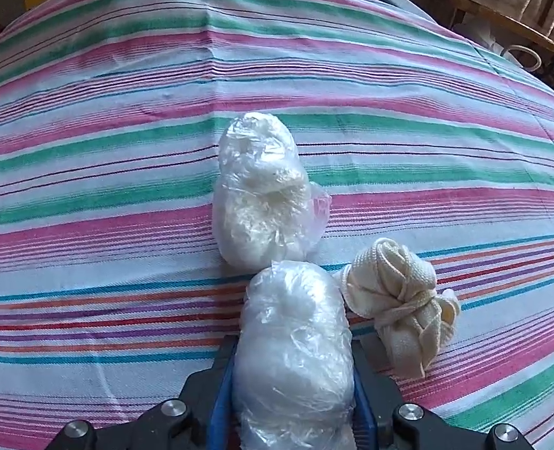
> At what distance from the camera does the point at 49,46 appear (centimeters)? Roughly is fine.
22
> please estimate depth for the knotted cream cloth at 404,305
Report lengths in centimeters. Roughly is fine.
11
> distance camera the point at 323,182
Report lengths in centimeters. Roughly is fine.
17
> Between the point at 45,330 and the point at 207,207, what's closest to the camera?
point at 45,330
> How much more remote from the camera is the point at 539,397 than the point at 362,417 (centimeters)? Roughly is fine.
3
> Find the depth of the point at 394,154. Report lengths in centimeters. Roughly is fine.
19
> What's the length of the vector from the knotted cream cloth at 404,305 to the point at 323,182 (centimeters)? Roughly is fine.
8
